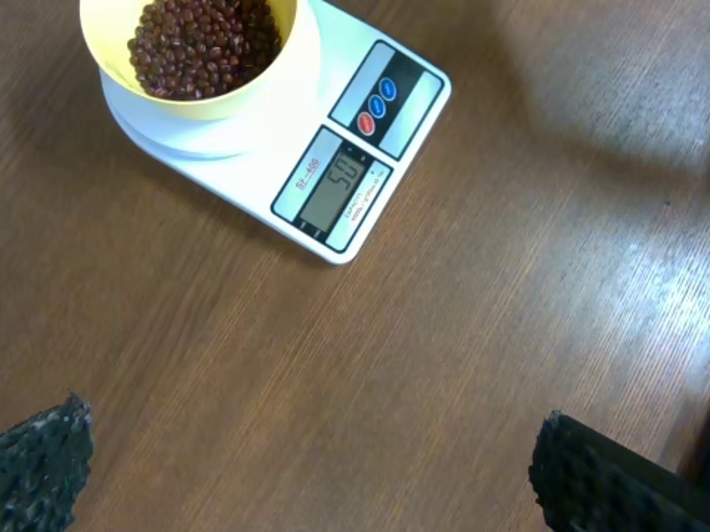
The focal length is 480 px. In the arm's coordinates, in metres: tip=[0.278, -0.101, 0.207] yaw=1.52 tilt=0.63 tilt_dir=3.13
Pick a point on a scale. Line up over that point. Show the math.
Scale: pixel (305, 161)
Where the gripper would land: (325, 378)
Gap right in the image ≈ -0.014 m
Gap up in the image ≈ 0.137 m
Image right, in the arm's axes = (cos(yaw), sin(yaw)) = (cos(1.52), sin(1.52)) = (0.051, 0.999)
Image up, in the arm's axes = (-sin(yaw), cos(yaw)) = (-0.999, 0.051)
Move = gap right · image right + gap up · image up = -0.014 · (0.051, 0.999) + 0.137 · (-0.999, 0.051) = (-0.138, -0.007) m
New position = tip + move = (0.278, -0.101) + (-0.138, -0.007) = (0.140, -0.108) m
Distance to move = √((-0.138)² + (-0.007)²) = 0.138 m
Lined up before moving (within 0.02 m)? 0.138 ≥ 0.02, so no
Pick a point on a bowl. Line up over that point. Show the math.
Bowl: pixel (104, 43)
Where the gripper would land: (325, 378)
Gap right in the image ≈ -0.127 m
Gap up in the image ≈ 0.187 m
Image right, in the arm's axes = (cos(yaw), sin(yaw)) = (cos(1.52), sin(1.52)) = (0.051, 0.999)
Image up, in the arm's axes = (-sin(yaw), cos(yaw)) = (-0.999, 0.051)
Move = gap right · image right + gap up · image up = -0.127 · (0.051, 0.999) + 0.187 · (-0.999, 0.051) = (-0.193, -0.117) m
New position = tip + move = (0.278, -0.101) + (-0.193, -0.117) = (0.085, -0.218) m
Distance to move = √((-0.193)² + (-0.117)²) = 0.226 m
Lined up before moving (within 0.02 m)? 0.226 ≥ 0.02, so no
